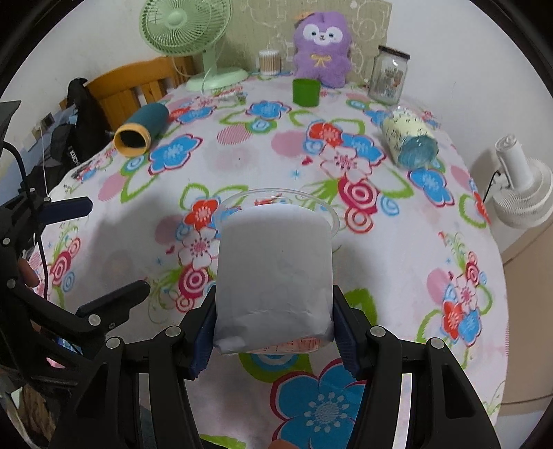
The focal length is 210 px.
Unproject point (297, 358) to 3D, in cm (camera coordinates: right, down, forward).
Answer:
(1.6, 8.8, 13.4)

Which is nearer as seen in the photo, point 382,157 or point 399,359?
point 399,359

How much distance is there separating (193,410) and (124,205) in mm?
240

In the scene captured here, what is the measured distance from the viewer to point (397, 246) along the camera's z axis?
181mm

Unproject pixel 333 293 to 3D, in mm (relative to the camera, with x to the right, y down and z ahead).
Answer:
(29, 28, 99)

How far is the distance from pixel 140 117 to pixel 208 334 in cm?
33.8

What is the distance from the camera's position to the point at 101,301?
3.25 inches

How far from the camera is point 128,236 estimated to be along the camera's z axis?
0.194 m

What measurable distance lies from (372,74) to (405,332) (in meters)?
0.492

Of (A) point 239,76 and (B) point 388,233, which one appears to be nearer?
(B) point 388,233

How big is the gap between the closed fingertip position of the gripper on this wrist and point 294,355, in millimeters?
52

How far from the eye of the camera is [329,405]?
11.3 centimetres

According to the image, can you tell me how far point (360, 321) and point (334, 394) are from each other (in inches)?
3.49

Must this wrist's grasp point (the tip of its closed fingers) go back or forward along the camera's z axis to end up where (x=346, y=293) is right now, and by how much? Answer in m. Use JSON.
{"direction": "forward", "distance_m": 0.031}

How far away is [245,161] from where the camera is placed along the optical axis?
0.808 feet

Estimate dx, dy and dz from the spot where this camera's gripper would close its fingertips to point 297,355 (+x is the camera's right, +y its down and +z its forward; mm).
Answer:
(15, 50, 6)

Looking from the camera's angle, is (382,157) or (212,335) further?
(382,157)

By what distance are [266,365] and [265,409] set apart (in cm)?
3.6

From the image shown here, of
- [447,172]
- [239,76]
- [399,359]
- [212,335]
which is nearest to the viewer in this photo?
[399,359]

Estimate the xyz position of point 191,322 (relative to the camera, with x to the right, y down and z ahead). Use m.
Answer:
(-0.035, 0.037, 0.080)

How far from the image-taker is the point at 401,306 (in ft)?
0.494

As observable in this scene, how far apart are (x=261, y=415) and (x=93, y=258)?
9.23 inches

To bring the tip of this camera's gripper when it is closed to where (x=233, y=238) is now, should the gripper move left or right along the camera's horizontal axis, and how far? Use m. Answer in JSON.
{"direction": "left", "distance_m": 0.020}

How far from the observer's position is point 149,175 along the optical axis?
0.802 ft

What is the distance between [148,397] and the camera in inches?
4.41

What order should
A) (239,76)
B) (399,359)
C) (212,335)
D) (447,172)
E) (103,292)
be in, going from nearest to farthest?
1. (399,359)
2. (212,335)
3. (103,292)
4. (447,172)
5. (239,76)

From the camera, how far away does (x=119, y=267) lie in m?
0.174
